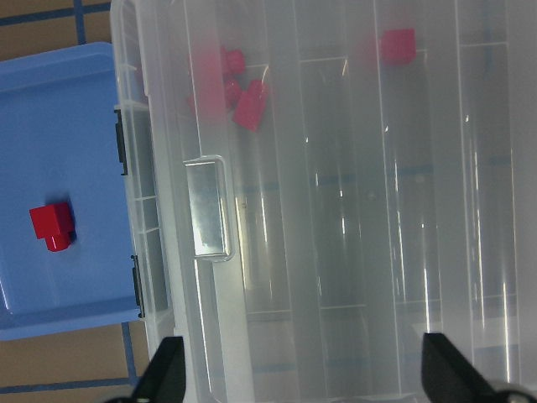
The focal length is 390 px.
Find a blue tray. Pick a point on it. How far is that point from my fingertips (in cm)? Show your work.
Where the fingertips would meet: at (300, 342), depth ~ 16.0 cm
Blue tray: at (59, 151), depth ~ 48.4 cm
Forward = object depth - fingertip depth = 48.4 - 16.0 = 32.4 cm
Right of the fingertips ~ -27.6 cm
Down from the fingertips ~ -12.2 cm
Distance = sqrt(forward**2 + right**2 + down**2) = sqrt(32.4**2 + (-27.6)**2 + (-12.2)**2) = 44.3 cm
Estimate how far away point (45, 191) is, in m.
0.491
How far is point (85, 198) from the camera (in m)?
0.490
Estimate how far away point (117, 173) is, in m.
0.484
